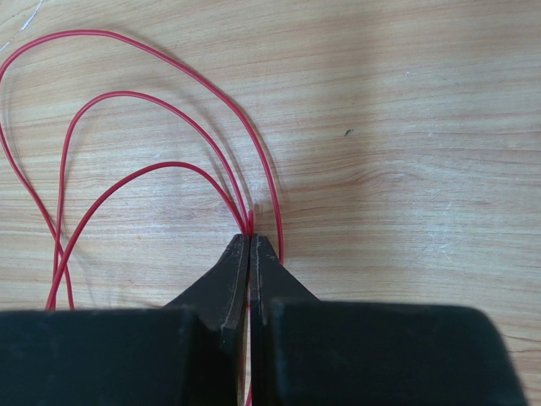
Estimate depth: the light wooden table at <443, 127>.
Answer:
4.8 in
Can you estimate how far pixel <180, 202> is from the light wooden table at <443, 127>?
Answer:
4.1 in
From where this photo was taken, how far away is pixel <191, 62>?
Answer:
5.2 in
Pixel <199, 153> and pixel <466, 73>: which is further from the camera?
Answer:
pixel <199, 153>
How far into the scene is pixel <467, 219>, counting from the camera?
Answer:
5.2 in
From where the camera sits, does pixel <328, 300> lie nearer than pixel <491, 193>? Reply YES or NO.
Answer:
NO
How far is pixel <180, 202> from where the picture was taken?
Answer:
6.1 in
